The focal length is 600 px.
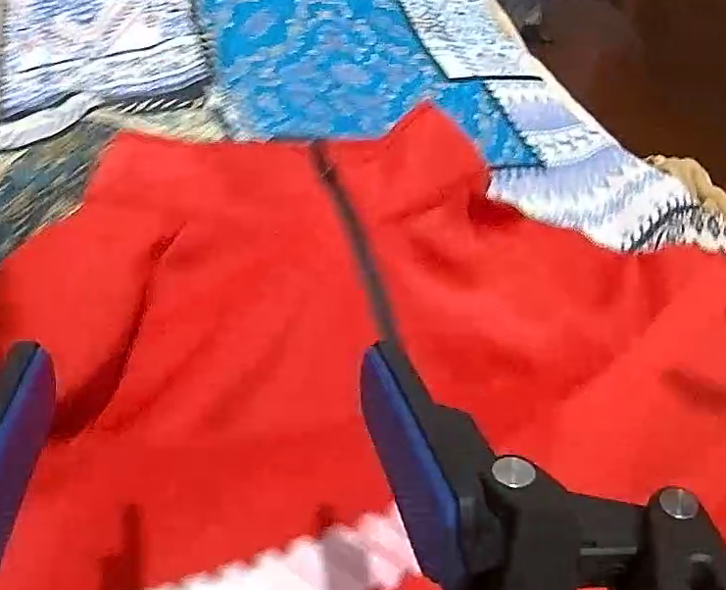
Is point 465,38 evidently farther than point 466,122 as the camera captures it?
Yes

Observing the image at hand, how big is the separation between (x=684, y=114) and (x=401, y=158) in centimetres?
172.2

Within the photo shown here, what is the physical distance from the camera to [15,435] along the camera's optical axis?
83 millimetres

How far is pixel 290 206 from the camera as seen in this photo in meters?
0.30

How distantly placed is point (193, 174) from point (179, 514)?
165 millimetres

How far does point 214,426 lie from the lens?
237 millimetres

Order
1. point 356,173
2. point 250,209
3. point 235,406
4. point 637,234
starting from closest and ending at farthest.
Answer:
point 235,406 < point 250,209 < point 356,173 < point 637,234

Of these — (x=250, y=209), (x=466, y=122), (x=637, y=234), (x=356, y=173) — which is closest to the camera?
(x=250, y=209)

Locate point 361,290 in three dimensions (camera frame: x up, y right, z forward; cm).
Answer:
(0.2, -0.1, 29.4)

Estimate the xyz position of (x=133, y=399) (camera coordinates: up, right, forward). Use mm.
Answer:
(-46, -95, 240)

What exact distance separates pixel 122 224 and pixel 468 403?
0.597 ft

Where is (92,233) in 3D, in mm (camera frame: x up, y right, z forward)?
(26, -119, 246)

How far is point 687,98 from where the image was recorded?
1721 mm

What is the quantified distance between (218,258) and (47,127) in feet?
0.65

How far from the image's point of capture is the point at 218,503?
222 millimetres

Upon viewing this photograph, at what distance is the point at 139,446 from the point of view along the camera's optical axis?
21.6 cm

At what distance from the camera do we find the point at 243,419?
244 millimetres

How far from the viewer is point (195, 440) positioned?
226mm

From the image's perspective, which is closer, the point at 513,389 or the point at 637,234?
the point at 513,389

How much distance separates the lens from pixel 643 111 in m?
1.61

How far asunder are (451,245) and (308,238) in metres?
0.08

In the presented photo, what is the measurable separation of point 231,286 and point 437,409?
0.19m

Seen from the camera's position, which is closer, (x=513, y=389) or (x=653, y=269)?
(x=513, y=389)
